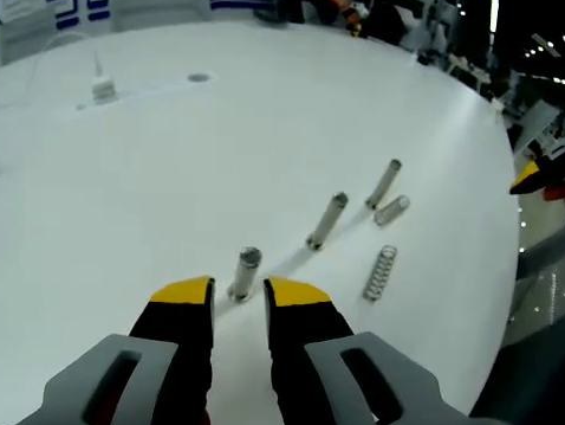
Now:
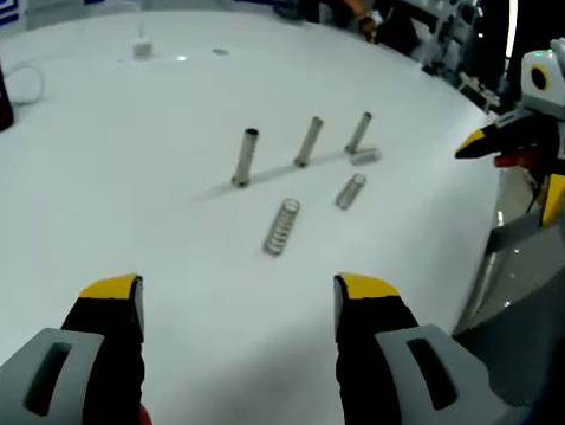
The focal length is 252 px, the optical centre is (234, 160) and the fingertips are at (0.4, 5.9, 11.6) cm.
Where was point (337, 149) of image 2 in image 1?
[355, 209]
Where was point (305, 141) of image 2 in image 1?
[322, 222]
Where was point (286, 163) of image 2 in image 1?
[296, 247]
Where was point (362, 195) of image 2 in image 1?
[394, 269]
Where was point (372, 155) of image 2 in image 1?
[399, 206]
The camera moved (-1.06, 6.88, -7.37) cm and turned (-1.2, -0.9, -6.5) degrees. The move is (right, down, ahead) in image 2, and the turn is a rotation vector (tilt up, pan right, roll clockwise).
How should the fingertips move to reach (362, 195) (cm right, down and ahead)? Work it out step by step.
Same point in image 1: (394, 269)
Lens distortion: too large to triangulate
Depth: about 24.5 cm
Right of the camera: about 13.8 cm
Down from the camera: about 3.8 cm
From the fingertips = (right, down, depth) - fingertips = (13.8, 3.8, 24.5) - (0.4, 5.9, 11.6) = (13.4, -2.1, 12.9) cm
Is that point where the fingertips would close? no
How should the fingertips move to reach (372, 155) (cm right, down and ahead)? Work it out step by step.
Same point in image 1: (399, 206)
Lens distortion: too large to triangulate
Depth: about 29.5 cm
Right of the camera: about 18.2 cm
Down from the camera: about -0.7 cm
From the fingertips = (right, down, depth) - fingertips = (18.2, -0.7, 29.5) - (0.4, 5.9, 11.6) = (17.8, -6.6, 17.9) cm
Is that point where the fingertips would close? no
